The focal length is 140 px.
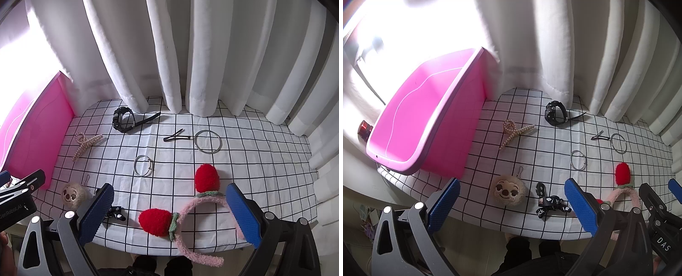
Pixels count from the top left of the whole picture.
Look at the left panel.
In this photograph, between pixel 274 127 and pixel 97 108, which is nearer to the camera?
pixel 274 127

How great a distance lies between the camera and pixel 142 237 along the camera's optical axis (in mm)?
226

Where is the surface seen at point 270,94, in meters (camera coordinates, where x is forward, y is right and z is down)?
(0.343, 0.314, -0.144)

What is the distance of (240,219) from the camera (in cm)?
7.4

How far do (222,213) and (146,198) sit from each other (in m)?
0.165

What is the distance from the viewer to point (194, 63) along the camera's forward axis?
27.3cm

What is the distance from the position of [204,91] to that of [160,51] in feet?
0.469

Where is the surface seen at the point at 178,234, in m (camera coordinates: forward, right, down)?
(0.210, 0.016, 0.174)

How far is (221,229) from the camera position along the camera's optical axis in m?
0.231

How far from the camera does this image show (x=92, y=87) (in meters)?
0.419

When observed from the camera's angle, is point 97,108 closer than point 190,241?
No

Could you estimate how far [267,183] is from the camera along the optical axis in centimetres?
28.0

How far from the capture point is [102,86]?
424 mm

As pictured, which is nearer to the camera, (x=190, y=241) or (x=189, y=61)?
(x=190, y=241)

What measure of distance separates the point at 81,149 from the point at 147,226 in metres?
0.267

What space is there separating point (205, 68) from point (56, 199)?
49.5cm

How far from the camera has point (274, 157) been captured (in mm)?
320
